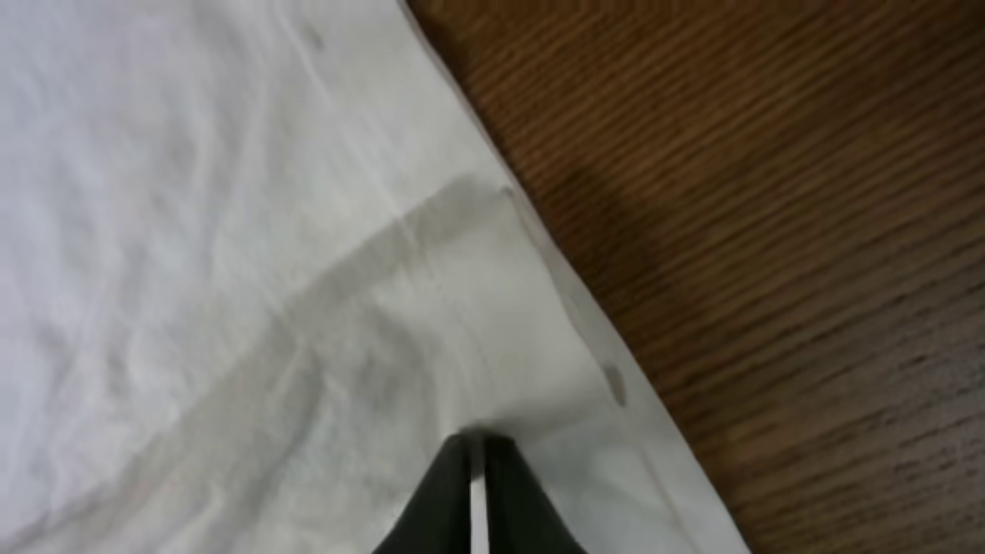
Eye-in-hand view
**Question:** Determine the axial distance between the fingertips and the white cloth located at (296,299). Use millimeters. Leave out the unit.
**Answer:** 31

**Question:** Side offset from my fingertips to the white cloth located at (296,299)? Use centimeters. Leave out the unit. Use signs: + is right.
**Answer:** -4.5

